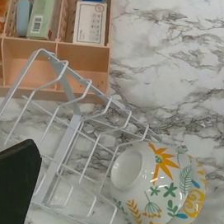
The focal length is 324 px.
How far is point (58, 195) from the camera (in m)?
0.499
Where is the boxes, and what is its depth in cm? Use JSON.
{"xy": [43, 6], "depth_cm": 52.9}
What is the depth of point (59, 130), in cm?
53.6
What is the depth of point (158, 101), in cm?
58.6
